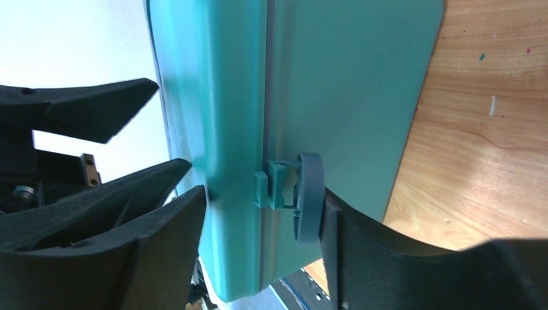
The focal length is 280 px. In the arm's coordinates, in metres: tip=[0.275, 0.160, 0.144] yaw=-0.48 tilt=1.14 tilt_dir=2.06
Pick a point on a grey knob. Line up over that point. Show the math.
Grey knob: pixel (307, 194)
Spot straight below the gripper: (341, 170)
Offset right in the picture ≈ 0.033 m, after correcting for the viewing angle (in raw pixels, the point is left of the landing spot)
Offset up in the picture ≈ 0.010 m, after correcting for the viewing angle (in raw pixels, the point is below the landing spot)
Picture right, in the arm's axes = (cos(yaw), sin(yaw)) = (cos(-0.48), sin(-0.48)) = (0.887, -0.462)
Picture up, in the arm's axes = (-sin(yaw), cos(yaw)) = (0.462, 0.887)
Move = offset right * picture right + offset up * picture up = 0.033 * (0.887, -0.462) + 0.010 * (0.462, 0.887) = (0.034, -0.006) m
Target = tip + move = (0.275, 0.160) + (0.034, -0.006) = (0.309, 0.154) m
Distance to move = sqrt(0.034^2 + (-0.006)^2) = 0.035 m
Lined up before the move (within 0.02 m)? 0.035 >= 0.02, so no
